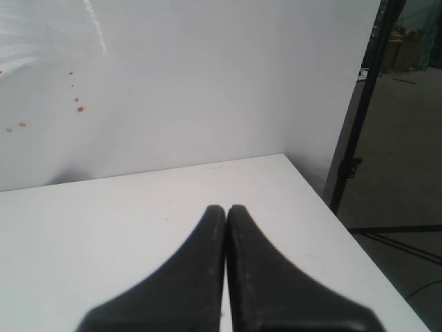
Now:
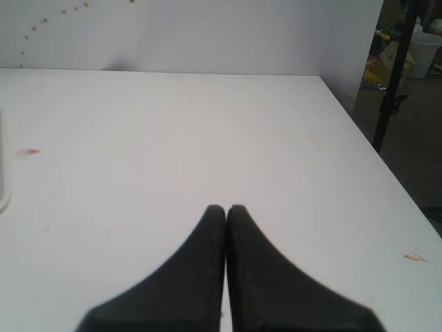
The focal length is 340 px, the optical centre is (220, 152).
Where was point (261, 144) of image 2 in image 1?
hidden
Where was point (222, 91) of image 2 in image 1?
[196, 196]
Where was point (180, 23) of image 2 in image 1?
[139, 126]
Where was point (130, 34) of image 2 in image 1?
[80, 143]
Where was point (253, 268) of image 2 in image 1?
on the gripper
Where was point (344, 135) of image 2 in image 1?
[339, 246]
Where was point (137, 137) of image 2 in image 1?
hidden
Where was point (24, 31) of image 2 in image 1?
out of view
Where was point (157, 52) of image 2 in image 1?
[113, 157]
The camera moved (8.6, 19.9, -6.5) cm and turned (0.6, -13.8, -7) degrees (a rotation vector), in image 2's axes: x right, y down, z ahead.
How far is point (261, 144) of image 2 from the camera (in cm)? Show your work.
Same point in image 1: hidden, so can't triangulate
Depth by eye ~ 49.1 cm
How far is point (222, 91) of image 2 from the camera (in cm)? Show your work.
Same point in image 1: (196, 196)
Lens distortion: small
With the camera's turn undone = (196, 196) rotated by (-0.6, 13.8, 7) degrees = (273, 202)
Parallax in y = 202 - 91 = 111 px
Pixels from centre = 202 - 152 = 50 px
Depth = (focal length * move down - pixels from centre * move ahead) / parallax = (340 * 19.9 - 50 * (-6.5)) / 111 = (6766 - (-325)) / 111 = 7091 / 111 = 63.9 cm
